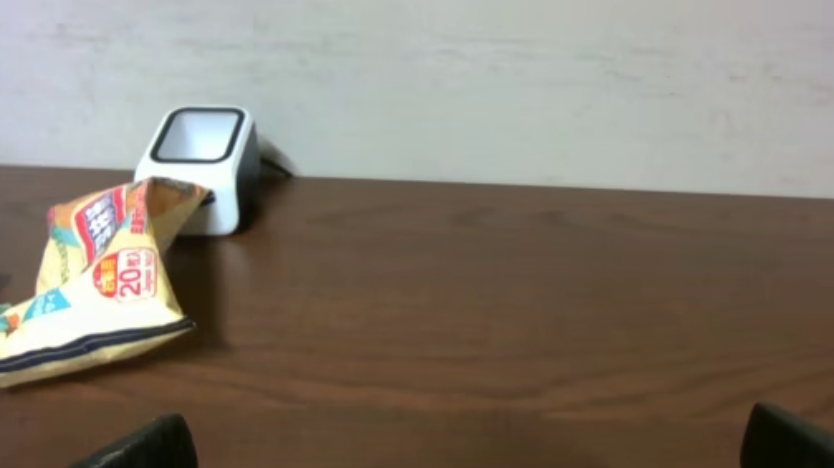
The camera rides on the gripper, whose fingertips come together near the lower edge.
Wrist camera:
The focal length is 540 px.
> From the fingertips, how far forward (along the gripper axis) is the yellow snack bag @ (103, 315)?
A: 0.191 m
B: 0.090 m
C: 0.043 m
A
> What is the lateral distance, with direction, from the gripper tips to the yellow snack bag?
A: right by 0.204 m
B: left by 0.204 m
B
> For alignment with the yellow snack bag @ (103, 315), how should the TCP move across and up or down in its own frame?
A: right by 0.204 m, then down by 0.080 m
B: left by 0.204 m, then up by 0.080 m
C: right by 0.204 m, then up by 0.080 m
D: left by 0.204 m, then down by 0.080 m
D
